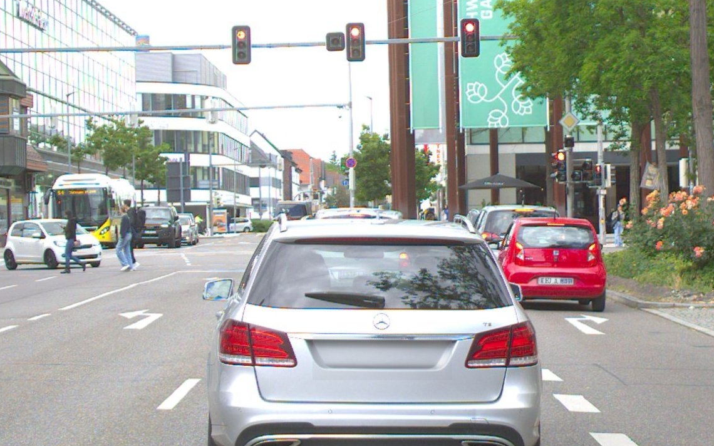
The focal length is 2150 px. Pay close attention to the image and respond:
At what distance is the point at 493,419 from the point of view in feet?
35.4

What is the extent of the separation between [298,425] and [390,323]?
0.69 metres

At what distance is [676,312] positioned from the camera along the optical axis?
3278 centimetres

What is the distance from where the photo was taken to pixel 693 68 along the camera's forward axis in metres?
43.5

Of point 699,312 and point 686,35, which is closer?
point 699,312

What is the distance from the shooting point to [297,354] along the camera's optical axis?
35.8 ft

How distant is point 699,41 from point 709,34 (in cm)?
584

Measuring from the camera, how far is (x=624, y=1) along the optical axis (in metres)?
44.7

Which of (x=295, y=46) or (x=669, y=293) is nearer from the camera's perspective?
(x=669, y=293)

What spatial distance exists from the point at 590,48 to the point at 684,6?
8.57ft

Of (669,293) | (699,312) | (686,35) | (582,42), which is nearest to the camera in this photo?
(699,312)

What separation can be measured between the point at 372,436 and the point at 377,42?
47051 millimetres

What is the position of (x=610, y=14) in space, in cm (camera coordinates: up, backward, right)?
(440, -4554, 538)

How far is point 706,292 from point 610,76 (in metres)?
11.2

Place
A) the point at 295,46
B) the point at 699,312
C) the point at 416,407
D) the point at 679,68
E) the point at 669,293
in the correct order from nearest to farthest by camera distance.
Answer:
1. the point at 416,407
2. the point at 699,312
3. the point at 669,293
4. the point at 679,68
5. the point at 295,46

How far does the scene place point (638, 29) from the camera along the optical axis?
45.0 metres

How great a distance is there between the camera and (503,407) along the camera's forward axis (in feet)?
35.7

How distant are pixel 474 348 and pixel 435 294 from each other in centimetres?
35

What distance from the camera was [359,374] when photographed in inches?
428

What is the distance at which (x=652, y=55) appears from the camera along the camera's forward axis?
1727 inches

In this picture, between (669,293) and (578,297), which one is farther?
(669,293)

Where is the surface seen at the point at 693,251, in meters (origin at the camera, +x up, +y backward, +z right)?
(-0.50, -37.65, 5.92)

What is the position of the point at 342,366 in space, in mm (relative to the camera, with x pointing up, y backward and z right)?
(-709, -10696, -71)
